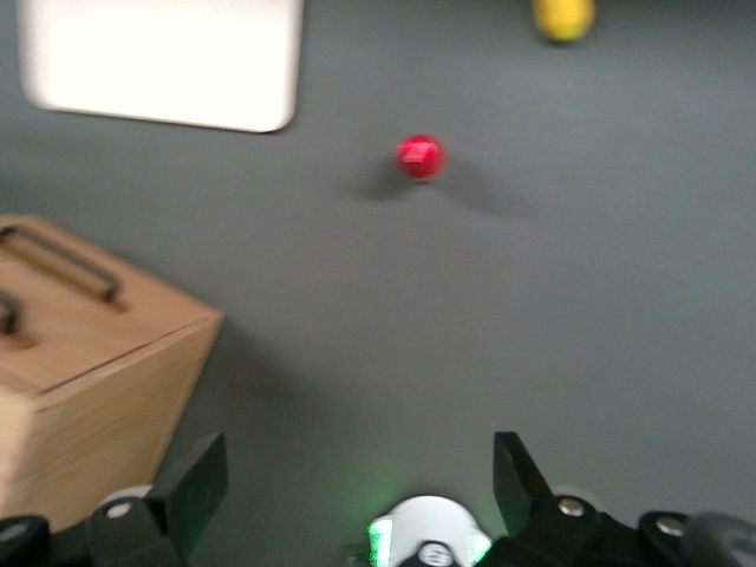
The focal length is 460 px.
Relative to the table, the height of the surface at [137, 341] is 17.8cm.
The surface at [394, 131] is 0.0cm above the table.
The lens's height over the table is 64.6cm.
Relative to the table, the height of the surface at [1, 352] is 29.9cm.
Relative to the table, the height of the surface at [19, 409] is 32.5cm.
